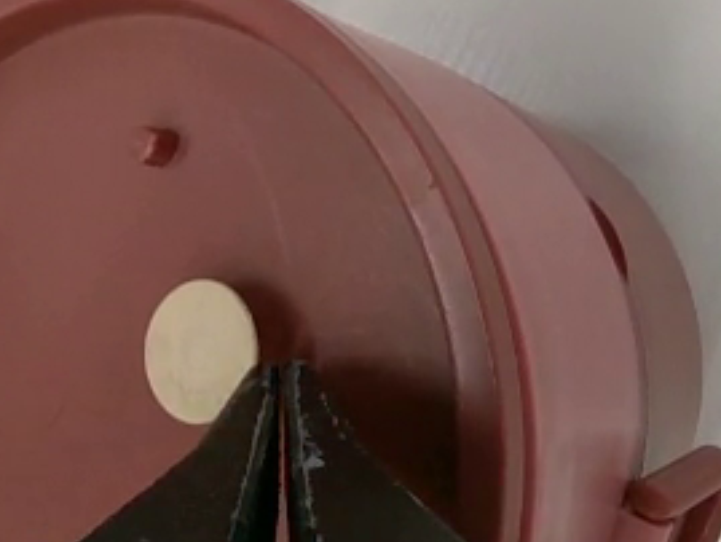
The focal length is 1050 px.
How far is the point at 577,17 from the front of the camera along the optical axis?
0.294 metres

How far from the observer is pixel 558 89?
297 mm

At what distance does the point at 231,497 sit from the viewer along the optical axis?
3.72 inches

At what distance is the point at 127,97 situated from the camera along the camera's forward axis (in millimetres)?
165

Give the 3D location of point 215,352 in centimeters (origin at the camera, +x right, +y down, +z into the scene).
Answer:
(-2.1, 1.2, 15.2)

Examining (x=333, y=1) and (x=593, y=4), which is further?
(x=333, y=1)

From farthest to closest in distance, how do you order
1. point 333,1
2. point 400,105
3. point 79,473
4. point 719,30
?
point 333,1
point 719,30
point 79,473
point 400,105

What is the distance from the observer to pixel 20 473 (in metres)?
0.176

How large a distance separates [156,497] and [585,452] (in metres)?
0.067

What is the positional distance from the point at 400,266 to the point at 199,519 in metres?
0.056

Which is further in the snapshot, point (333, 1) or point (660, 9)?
point (333, 1)

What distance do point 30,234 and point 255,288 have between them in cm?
4.9

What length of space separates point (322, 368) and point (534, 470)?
3.4 centimetres

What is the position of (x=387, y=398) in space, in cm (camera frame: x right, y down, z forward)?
(0.3, 1.7, 14.0)

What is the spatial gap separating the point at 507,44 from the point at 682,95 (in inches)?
2.03

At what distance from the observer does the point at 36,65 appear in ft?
0.575

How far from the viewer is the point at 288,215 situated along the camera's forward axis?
14.9cm

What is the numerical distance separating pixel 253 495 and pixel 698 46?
22.1 cm

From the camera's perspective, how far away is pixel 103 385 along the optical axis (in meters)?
0.167

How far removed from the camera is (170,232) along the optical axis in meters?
0.161

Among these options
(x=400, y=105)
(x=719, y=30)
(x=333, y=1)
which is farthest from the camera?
(x=333, y=1)

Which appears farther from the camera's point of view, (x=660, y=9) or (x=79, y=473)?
(x=660, y=9)

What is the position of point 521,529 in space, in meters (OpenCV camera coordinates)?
(0.019, 0.031, 0.127)
